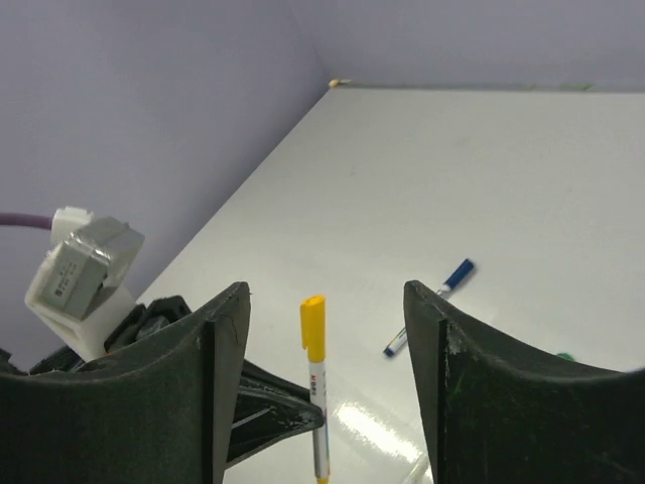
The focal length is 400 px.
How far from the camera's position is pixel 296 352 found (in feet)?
1.55

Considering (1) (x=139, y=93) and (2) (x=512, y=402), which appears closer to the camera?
(2) (x=512, y=402)

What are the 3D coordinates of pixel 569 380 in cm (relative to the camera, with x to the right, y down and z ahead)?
(2.9, 1.6, 4.7)

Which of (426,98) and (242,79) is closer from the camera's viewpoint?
(426,98)

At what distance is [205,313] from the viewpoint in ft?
0.36

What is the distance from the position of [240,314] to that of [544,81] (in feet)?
2.08

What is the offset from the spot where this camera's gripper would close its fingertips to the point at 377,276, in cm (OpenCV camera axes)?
(6.1, 2.0, 34.1)

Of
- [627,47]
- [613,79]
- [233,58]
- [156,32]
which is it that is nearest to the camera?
[627,47]

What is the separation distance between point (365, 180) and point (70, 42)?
46.1cm

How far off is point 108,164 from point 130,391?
662mm

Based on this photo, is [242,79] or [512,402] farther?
[242,79]

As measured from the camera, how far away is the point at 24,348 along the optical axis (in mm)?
613

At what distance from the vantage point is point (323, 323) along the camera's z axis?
0.22 metres

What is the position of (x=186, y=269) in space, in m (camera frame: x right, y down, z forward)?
(-0.244, 0.038, 0.676)

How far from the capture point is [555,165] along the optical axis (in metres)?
0.48

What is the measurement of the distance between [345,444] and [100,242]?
0.994 feet

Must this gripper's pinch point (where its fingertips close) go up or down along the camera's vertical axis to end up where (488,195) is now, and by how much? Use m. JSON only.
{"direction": "up", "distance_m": 0.081}

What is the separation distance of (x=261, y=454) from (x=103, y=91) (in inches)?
21.82

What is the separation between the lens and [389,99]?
73.0 cm

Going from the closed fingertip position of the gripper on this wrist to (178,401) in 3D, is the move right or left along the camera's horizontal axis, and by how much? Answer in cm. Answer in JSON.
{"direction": "left", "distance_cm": 3.0}

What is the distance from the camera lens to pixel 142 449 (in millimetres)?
68

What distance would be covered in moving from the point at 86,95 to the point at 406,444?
2.056 ft

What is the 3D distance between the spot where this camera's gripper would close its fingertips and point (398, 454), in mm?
275

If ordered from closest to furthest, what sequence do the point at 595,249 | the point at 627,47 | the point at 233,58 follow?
1. the point at 595,249
2. the point at 627,47
3. the point at 233,58

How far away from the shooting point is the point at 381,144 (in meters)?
0.66

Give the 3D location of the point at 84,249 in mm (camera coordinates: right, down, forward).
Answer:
(-110, 1, 176)

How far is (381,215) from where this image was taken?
553 mm
